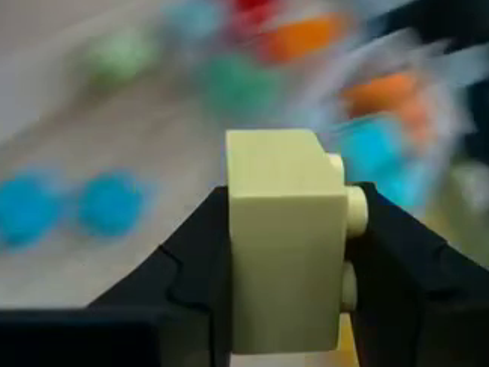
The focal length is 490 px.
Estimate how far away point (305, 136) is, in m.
0.105
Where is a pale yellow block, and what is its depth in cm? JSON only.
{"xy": [287, 189], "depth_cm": 8.1}
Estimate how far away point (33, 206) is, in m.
0.268
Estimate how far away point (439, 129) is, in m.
0.537
